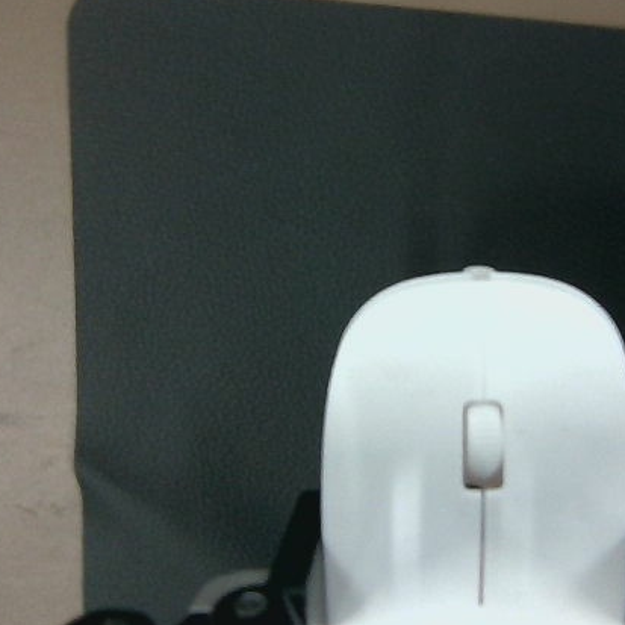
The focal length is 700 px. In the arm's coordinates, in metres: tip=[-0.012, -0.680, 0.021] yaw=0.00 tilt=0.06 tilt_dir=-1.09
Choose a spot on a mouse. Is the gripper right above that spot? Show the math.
Mouse: pixel (481, 427)
Where the gripper would land: (468, 522)
Error right in the image ≈ 0.001 m
Error up in the image ≈ 0.034 m
Image right, in the arm's axes = (cos(yaw), sin(yaw)) = (cos(0.00), sin(0.00)) = (1.000, 0.000)
Image up, in the arm's axes = (-sin(yaw), cos(yaw)) = (0.000, 1.000)
Move = error right * image right + error up * image up = 0.001 * (1.000, 0.000) + 0.034 * (0.000, 1.000) = (0.001, 0.034) m
Target = tip + move = (-0.012, -0.680) + (0.001, 0.034) = (-0.011, -0.646) m
Distance to move = sqrt(0.001^2 + 0.034^2) = 0.034 m
Lined up (within 0.02 m)? 0.034 >= 0.02, so no
